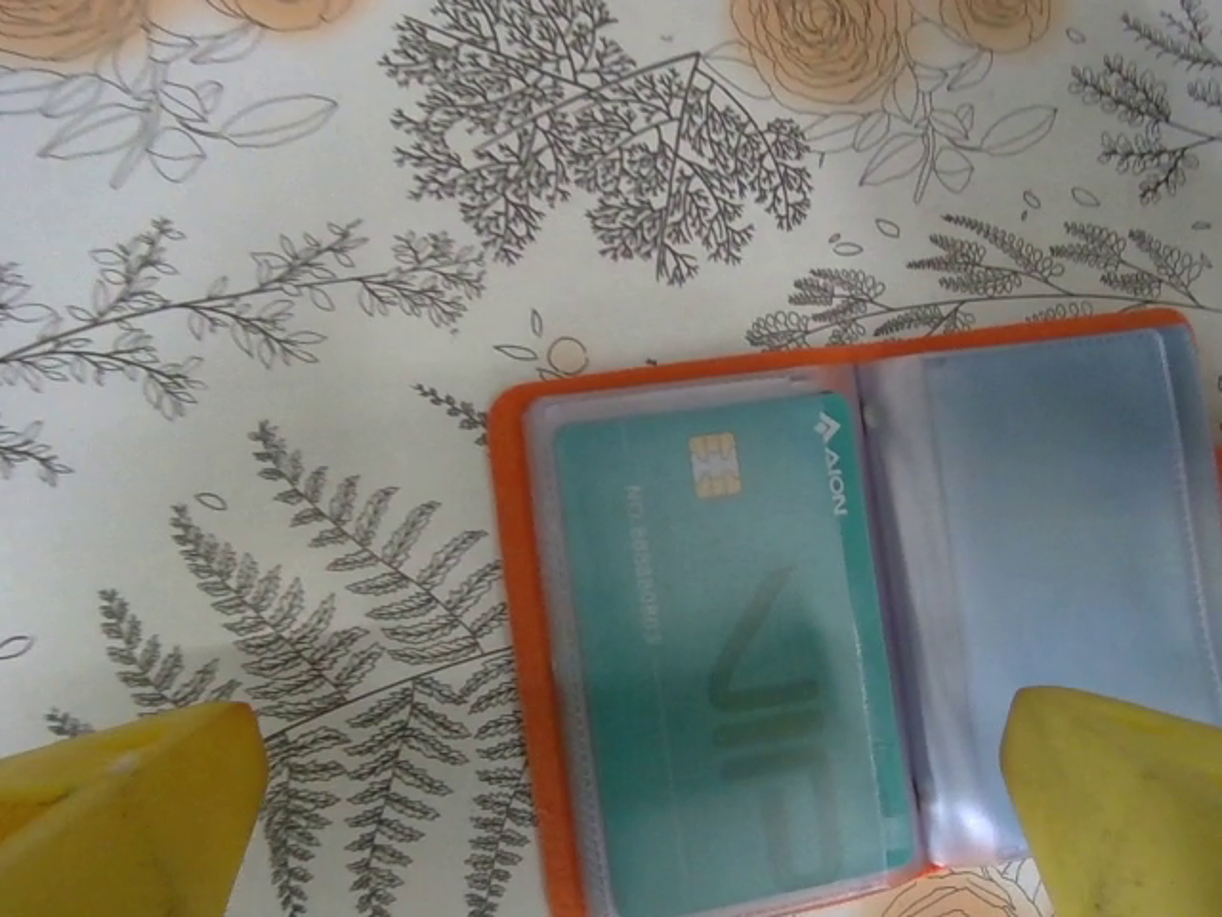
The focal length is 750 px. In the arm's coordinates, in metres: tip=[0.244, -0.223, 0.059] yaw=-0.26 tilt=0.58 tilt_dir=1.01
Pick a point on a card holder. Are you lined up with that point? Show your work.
Card holder: pixel (545, 673)
Spot straight below the gripper: (593, 682)
Offset right in the image ≈ -0.009 m
Offset up in the image ≈ 0.001 m
Image right, in the arm's axes = (cos(yaw), sin(yaw)) = (cos(-0.26), sin(-0.26)) = (0.966, -0.257)
Image up, in the arm's axes = (-sin(yaw), cos(yaw)) = (0.257, 0.966)
Move = offset right × image right + offset up × image up = -0.009 × (0.966, -0.257) + 0.001 × (0.257, 0.966) = (-0.008, 0.003) m
Goal = tip + move = (0.244, -0.223) + (-0.008, 0.003) = (0.236, -0.220) m
Distance to move = √((-0.008)² + 0.003²) = 0.009 m
Lined up (within 0.02 m)? 0.009 < 0.02, so yes
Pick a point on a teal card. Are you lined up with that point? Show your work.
Teal card: pixel (726, 648)
Spot straight below the gripper: (593, 682)
Offset right in the image ≈ 0.022 m
Offset up in the image ≈ 0.005 m
Image right, in the arm's axes = (cos(yaw), sin(yaw)) = (cos(-0.26), sin(-0.26)) = (0.966, -0.257)
Image up, in the arm's axes = (-sin(yaw), cos(yaw)) = (0.257, 0.966)
Move = offset right × image right + offset up × image up = 0.022 × (0.966, -0.257) + 0.005 × (0.257, 0.966) = (0.023, -0.001) m
Goal = tip + move = (0.244, -0.223) + (0.023, -0.001) = (0.267, -0.224) m
Distance to move = √(0.023² + (-0.001)²) = 0.023 m
Lined up (within 0.02 m)? 0.023 ≥ 0.02, so no
